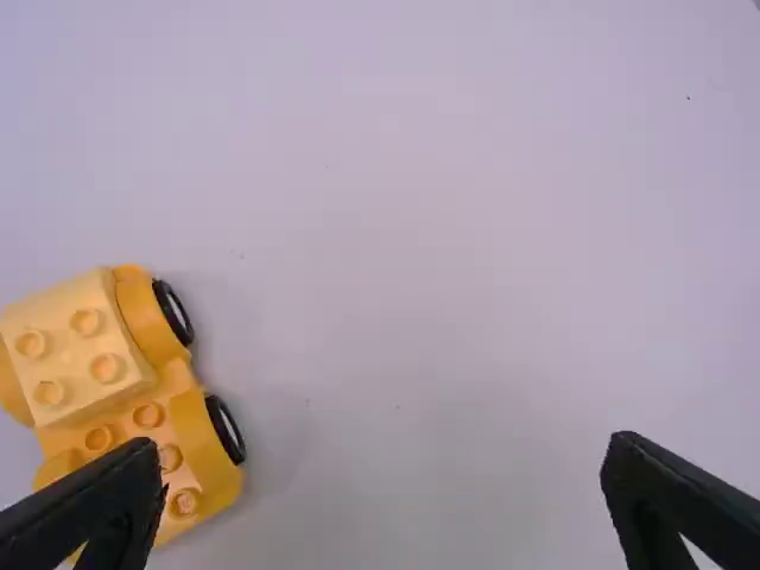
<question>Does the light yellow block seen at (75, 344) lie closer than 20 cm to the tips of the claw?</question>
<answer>yep</answer>
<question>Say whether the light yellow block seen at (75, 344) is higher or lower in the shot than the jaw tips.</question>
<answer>higher</answer>
